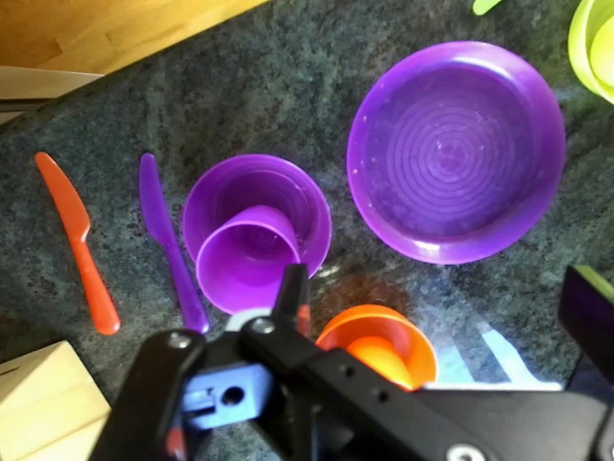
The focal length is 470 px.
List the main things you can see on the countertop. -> There are orange and purple knives, a purple plate, a purple bowl with a cup, an orange bowl with something orange inside, and some light green items at the edge.
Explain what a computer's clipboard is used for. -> A clipboard temporarily holds copied or cut data so that it can be pasted somewhere else.
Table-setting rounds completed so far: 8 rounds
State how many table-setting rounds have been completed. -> 8 rounds have been completed.
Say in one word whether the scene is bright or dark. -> Bright
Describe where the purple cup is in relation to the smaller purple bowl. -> The purple cup is lying inside the smaller purple bowl.
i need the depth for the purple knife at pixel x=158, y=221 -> That's 42.9 centimetres.
